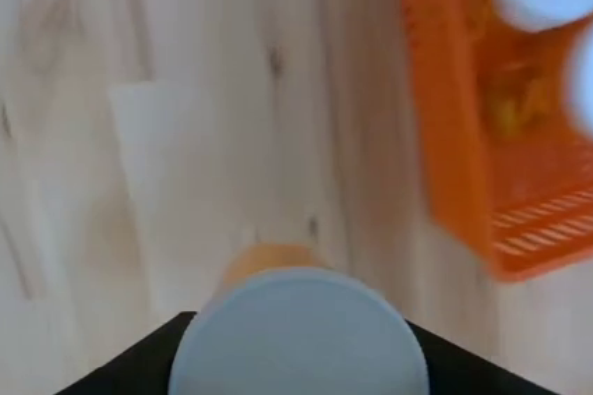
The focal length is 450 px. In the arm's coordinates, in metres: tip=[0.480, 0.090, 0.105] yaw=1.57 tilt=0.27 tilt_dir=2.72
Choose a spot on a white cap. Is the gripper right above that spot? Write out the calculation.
White cap: at (297, 383)
Spot straight below the gripper: (290, 333)
Offset right in the picture: about -0.006 m
Offset up in the picture: about 0.002 m
Picture right, in the arm's axes = (cos(yaw), sin(yaw)) = (cos(1.57), sin(1.57)) = (0.001, 1.000)
Picture up, in the arm's axes = (-sin(yaw), cos(yaw)) = (-1.000, 0.001)
Move = offset right * picture right + offset up * picture up = -0.006 * (0.001, 1.000) + 0.002 * (-1.000, 0.001) = (-0.002, -0.006) m
New position = tip + move = (0.480, 0.090) + (-0.002, -0.006) = (0.478, 0.084) m
Length of the move = sqrt((-0.002)^2 + (-0.006)^2) = 0.006 m
Lined up (within 0.02 m)? 0.006 < 0.02, so yes
